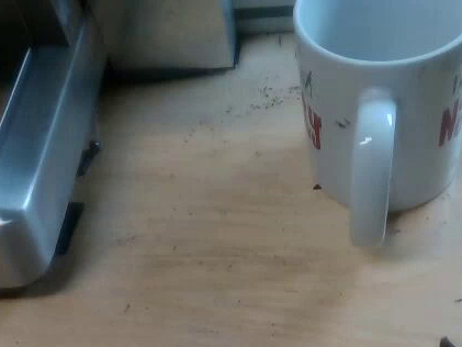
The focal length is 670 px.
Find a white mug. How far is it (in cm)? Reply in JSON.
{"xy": [387, 90], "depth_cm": 27.9}
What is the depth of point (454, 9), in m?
0.311
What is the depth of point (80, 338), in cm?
32.6
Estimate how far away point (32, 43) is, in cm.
37.2
